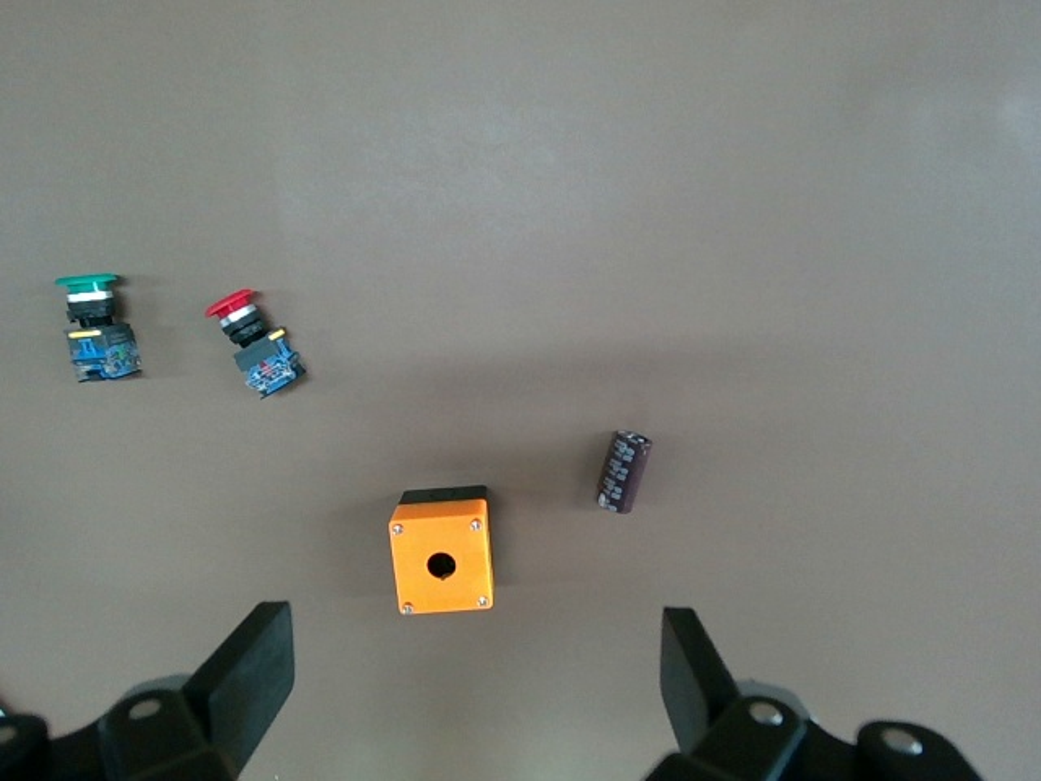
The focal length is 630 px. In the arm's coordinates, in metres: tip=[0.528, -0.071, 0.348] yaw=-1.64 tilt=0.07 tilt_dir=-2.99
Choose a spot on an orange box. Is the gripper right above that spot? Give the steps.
Orange box: at (439, 524)
Where the gripper would land: (500, 387)
Error right in the image ≈ -0.046 m
Error up in the image ≈ -0.093 m
Image right, in the arm's axes = (cos(yaw), sin(yaw)) = (cos(-1.64), sin(-1.64)) = (-0.069, -0.998)
Image up, in the arm's axes = (-sin(yaw), cos(yaw)) = (0.998, -0.069)
Move = error right · image right + error up · image up = -0.046 · (-0.069, -0.998) + (-0.093) · (0.998, -0.069) = (-0.090, 0.052) m
Goal = tip + move = (0.528, -0.071) + (-0.090, 0.052) = (0.438, -0.019) m
Distance to move = √((-0.090)² + 0.052²) = 0.104 m
Lined up (within 0.02 m)? 0.104 ≥ 0.02, so no
